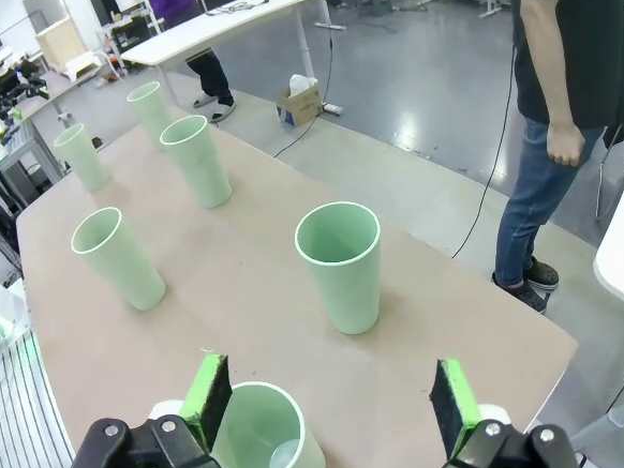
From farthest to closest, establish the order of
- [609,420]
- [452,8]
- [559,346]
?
[452,8] > [609,420] > [559,346]

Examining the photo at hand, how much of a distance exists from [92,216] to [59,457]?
1.624 ft

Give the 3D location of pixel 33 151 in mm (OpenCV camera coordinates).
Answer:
(-1647, -510, 1846)

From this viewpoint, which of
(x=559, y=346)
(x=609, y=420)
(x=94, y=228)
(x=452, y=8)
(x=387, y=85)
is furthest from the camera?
(x=452, y=8)

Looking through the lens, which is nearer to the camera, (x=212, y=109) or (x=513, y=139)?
(x=513, y=139)

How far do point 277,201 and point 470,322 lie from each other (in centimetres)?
39.6

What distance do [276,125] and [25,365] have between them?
2258mm

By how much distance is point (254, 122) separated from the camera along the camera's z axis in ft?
9.050

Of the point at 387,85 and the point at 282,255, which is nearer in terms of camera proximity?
the point at 282,255

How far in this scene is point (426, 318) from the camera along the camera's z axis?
48.2 cm

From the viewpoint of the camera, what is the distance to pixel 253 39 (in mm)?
4256

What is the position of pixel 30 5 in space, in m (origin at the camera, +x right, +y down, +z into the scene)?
(-3.924, -3.283, 3.714)

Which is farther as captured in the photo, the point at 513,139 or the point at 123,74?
the point at 123,74

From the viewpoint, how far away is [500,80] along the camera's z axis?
8.565 feet

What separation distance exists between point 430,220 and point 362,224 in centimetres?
147.1

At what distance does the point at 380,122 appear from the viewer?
243.5 centimetres

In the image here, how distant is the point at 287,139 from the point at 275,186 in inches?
72.84

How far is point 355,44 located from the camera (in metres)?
3.511

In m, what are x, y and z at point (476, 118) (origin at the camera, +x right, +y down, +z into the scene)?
(1.077, -0.765, 2.304)

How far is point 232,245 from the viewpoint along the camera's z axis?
25.36 inches

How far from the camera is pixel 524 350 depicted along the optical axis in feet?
1.373

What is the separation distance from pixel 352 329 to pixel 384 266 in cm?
12.1

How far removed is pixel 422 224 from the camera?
1788mm
